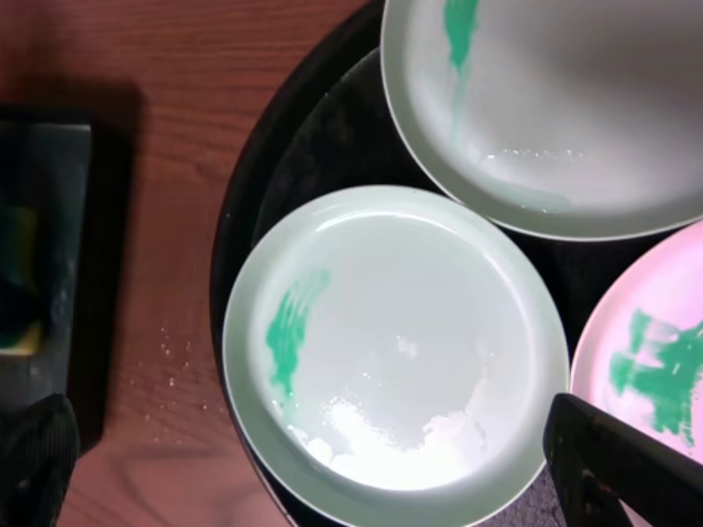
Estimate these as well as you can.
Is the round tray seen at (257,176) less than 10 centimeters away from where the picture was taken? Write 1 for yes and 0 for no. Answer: 0
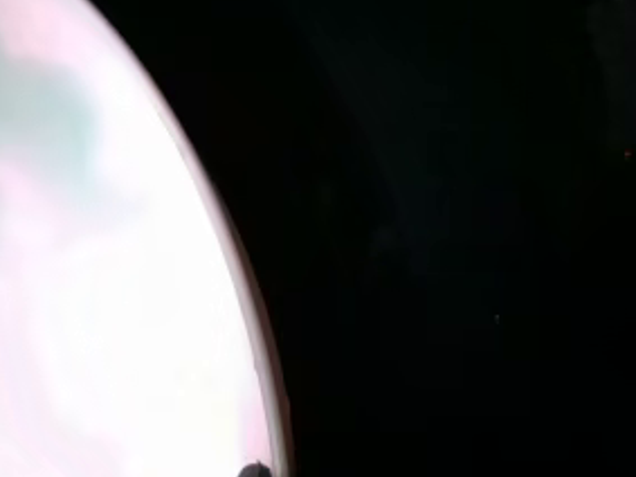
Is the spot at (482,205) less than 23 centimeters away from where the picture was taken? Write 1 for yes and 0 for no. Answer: 1
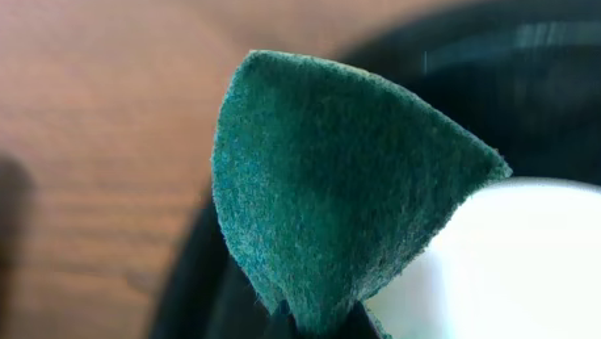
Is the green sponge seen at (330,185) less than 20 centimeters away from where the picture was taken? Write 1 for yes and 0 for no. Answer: 1
